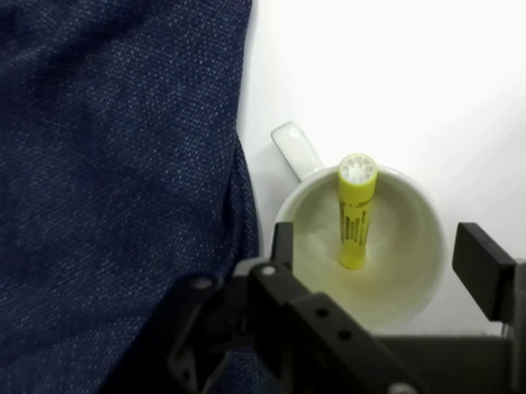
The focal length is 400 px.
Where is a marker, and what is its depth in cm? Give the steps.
Pixel: (355, 218)
Edges: (338, 209), (370, 213)
Span in pixels = sqrt((370 - 338)^2 + (213 - 209)^2) = 32 px
Actual span: about 1.6 cm
Depth = focal length * actual span / span in pixels = 400 * 1.6 / 32 = 20.0 cm
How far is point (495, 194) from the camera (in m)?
0.28
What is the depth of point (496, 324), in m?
0.30
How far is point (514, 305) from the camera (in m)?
0.10
